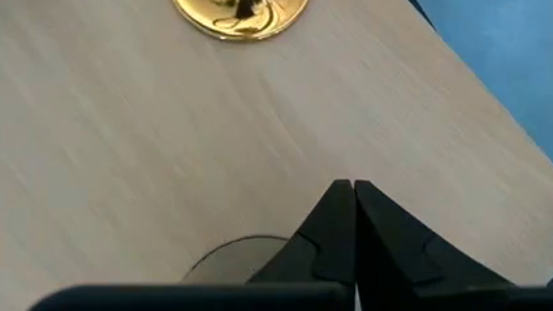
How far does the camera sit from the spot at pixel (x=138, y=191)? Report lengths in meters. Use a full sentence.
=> From the viewpoint of this photo, the spot at pixel (x=138, y=191) is 0.184 m away.
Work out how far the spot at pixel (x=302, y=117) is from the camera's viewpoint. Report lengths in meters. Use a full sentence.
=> The spot at pixel (x=302, y=117) has a depth from the camera of 0.187 m.
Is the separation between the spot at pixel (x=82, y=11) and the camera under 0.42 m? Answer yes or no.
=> yes
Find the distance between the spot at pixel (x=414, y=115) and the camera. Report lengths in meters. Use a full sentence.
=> In camera coordinates, the spot at pixel (x=414, y=115) has a depth of 0.189 m.
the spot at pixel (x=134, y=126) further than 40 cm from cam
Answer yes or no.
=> no
